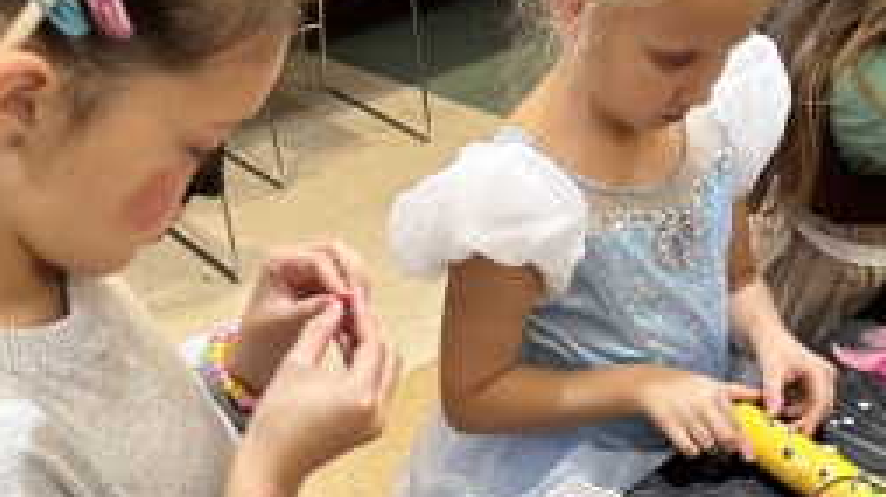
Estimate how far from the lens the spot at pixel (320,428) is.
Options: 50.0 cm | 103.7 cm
103.7 cm
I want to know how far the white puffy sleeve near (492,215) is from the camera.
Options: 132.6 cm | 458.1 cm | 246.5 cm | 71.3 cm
132.6 cm
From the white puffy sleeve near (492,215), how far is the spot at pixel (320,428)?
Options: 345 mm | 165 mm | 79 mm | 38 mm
345 mm
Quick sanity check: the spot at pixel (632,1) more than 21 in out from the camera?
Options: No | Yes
Yes
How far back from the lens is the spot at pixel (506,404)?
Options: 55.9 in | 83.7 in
55.9 in
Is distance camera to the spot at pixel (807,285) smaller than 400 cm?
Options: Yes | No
Yes
